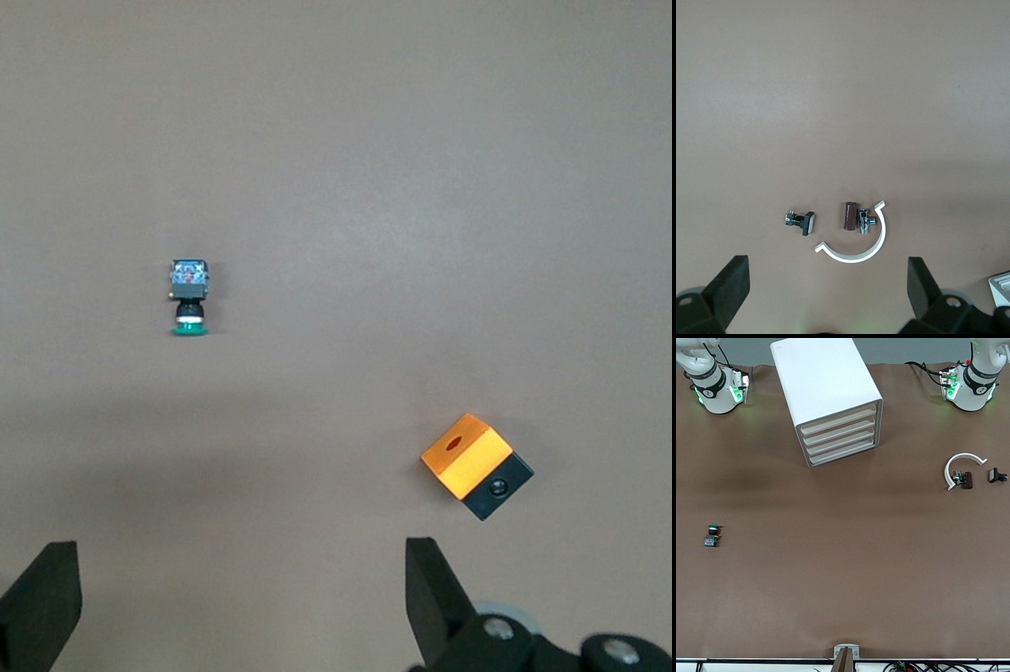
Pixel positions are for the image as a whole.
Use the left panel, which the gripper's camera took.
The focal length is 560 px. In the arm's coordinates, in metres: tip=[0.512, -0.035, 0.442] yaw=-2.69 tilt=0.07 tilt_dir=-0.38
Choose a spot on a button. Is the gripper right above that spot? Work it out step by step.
Button: pixel (191, 295)
Where the gripper would land: (284, 373)
Gap right in the picture ~ -0.095 m
Gap up in the picture ~ 0.085 m
Picture right, in the arm's axes = (cos(yaw), sin(yaw)) = (cos(-2.69), sin(-2.69)) = (-0.900, -0.436)
Picture up, in the arm's axes = (-sin(yaw), cos(yaw)) = (0.436, -0.900)
Move = gap right * picture right + gap up * picture up = -0.095 * (-0.900, -0.436) + 0.085 * (0.436, -0.900) = (0.123, -0.035) m
New position = tip + move = (0.512, -0.035) + (0.123, -0.035) = (0.635, -0.070) m
Distance to move = sqrt(0.123**2 + (-0.035)**2) = 0.128 m
Lined up (within 0.02 m)? 0.128 >= 0.02, so no
